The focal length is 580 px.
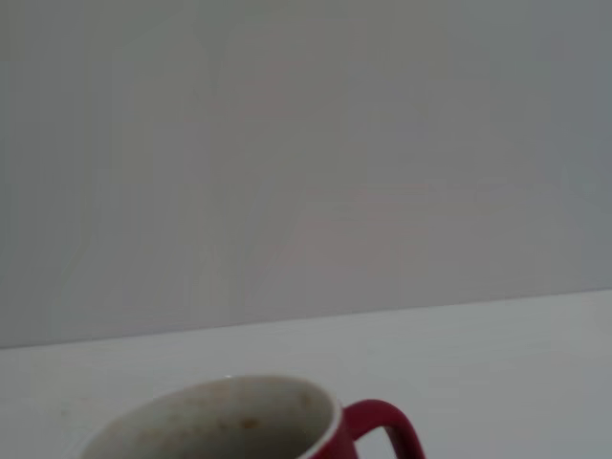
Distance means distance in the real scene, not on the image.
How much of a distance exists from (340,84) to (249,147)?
10.3cm

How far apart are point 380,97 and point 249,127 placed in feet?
0.406

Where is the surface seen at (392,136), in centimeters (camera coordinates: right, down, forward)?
(7.4, -8.7, 53.4)

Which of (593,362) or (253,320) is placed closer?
(593,362)

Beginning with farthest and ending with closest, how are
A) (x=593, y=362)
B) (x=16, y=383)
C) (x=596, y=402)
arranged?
(x=16, y=383)
(x=593, y=362)
(x=596, y=402)

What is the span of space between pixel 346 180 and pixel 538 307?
215 mm

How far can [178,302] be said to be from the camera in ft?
1.925

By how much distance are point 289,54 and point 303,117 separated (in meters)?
0.056

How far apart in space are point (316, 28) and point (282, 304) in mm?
264

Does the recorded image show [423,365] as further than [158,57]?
No

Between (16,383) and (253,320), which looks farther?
(253,320)

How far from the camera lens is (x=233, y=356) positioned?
52.1 centimetres

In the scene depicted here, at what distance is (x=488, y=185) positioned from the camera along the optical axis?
0.539 m

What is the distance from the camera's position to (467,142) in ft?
1.742

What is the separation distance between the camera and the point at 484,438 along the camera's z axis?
355mm

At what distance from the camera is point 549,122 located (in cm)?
52.2

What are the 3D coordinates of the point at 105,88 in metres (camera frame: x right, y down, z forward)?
(-0.191, -0.132, 0.540)

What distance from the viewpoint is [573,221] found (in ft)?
1.778

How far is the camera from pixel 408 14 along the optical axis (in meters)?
0.508

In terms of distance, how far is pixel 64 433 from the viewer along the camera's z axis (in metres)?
0.423

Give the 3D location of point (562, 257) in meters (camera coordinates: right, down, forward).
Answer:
(0.236, 0.025, 0.551)

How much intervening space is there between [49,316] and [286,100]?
32.5 cm

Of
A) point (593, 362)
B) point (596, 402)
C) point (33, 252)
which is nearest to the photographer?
point (596, 402)
